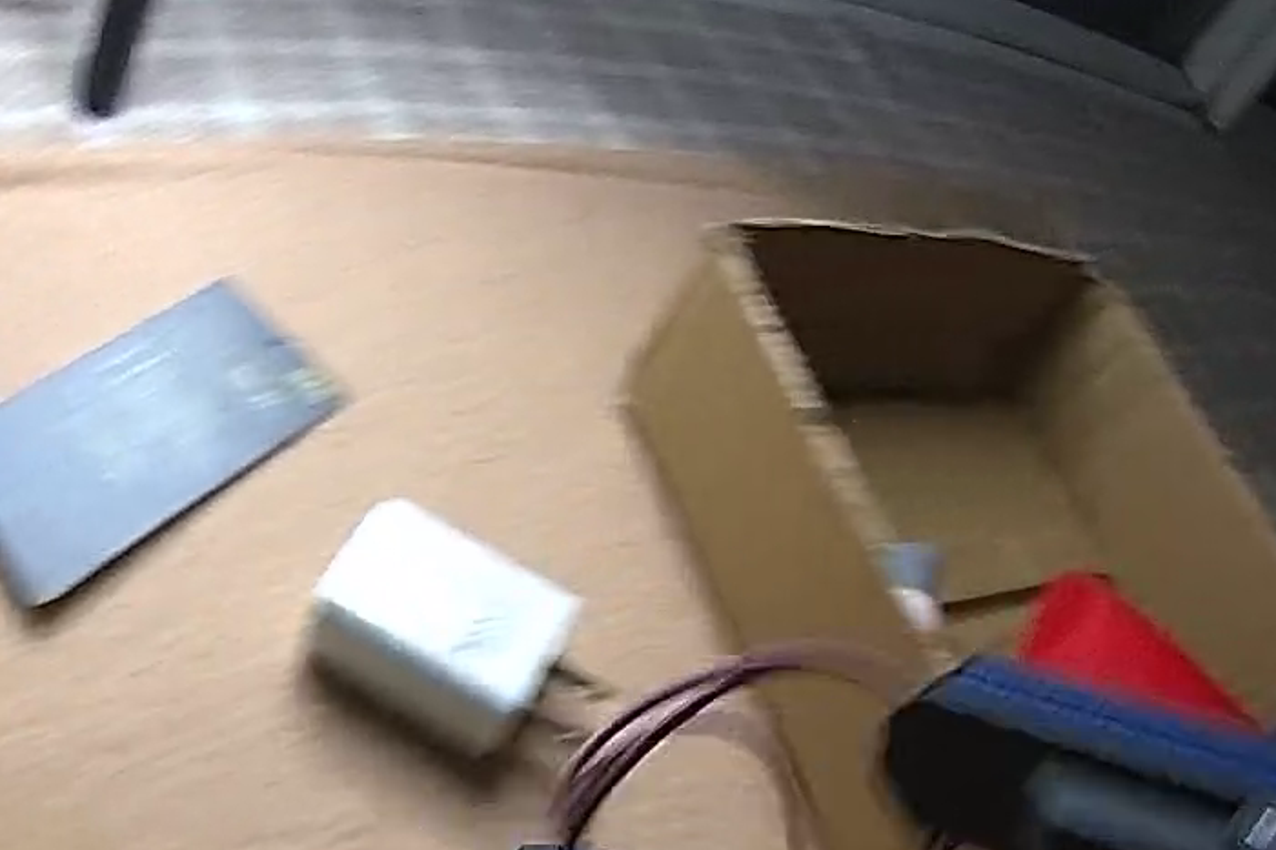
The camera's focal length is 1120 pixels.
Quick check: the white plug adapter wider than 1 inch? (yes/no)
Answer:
yes
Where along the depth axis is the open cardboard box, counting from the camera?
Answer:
That's 9.6 inches.
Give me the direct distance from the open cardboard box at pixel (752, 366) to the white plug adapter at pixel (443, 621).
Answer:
Looks like 3.6 inches.
